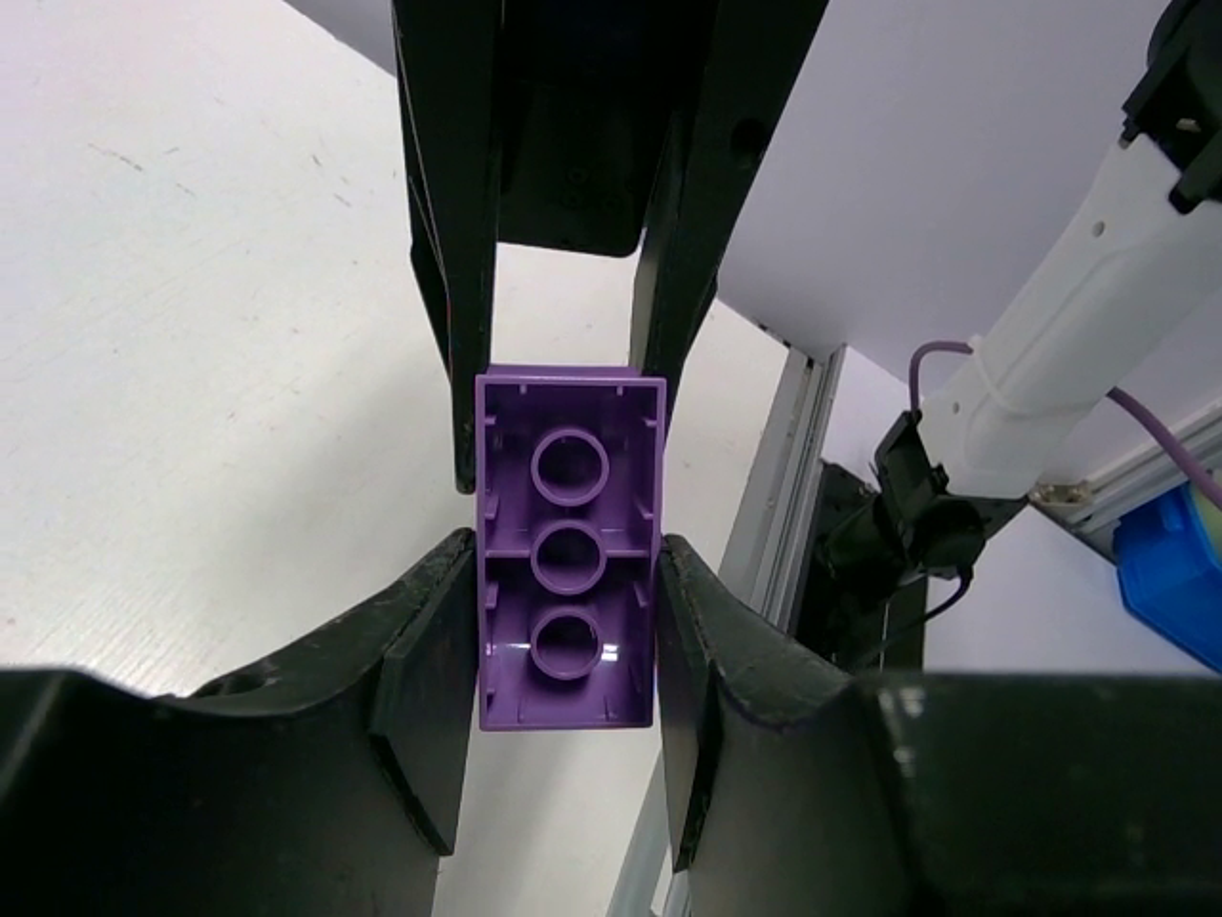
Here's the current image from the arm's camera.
> Tell me the distance from the viewpoint to the purple brick located at (569,438).
about 13 cm
> To pick up the purple brick located at (569,438), how wide is it across?
about 3 cm
> Give me a length estimate for the purple brick located at (569,438).
about 7 cm
